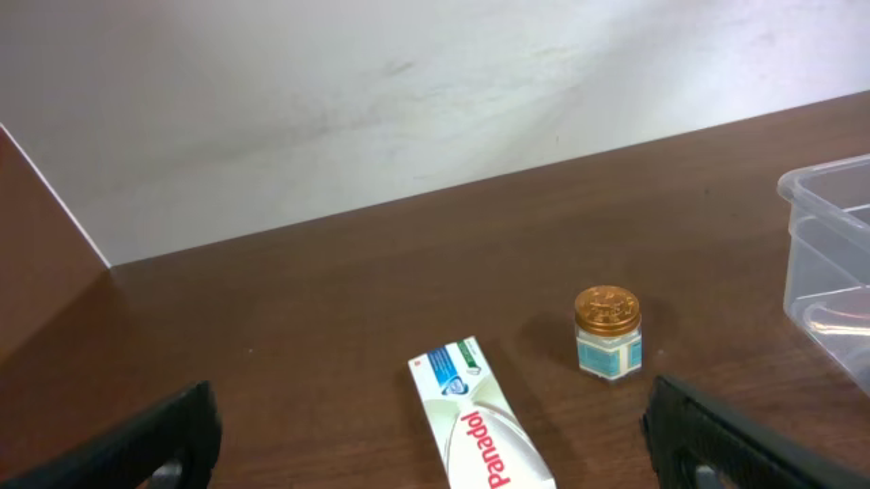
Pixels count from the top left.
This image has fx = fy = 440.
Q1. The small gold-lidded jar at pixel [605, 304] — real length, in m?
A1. about 0.061 meters

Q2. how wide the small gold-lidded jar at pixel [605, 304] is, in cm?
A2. about 3.9 centimeters

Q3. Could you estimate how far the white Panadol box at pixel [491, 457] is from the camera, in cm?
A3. about 23.4 centimeters

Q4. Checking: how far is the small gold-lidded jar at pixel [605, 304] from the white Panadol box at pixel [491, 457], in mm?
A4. about 116 millimeters

